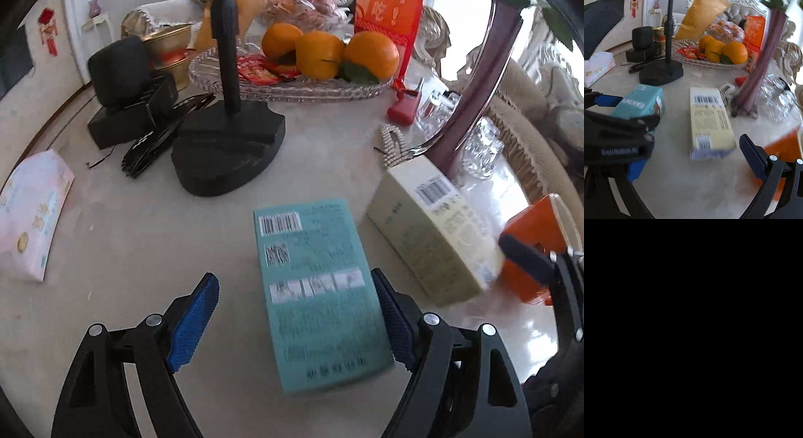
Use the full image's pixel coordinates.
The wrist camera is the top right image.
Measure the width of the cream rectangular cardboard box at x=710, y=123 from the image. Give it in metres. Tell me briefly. Maybe 0.044 metres.
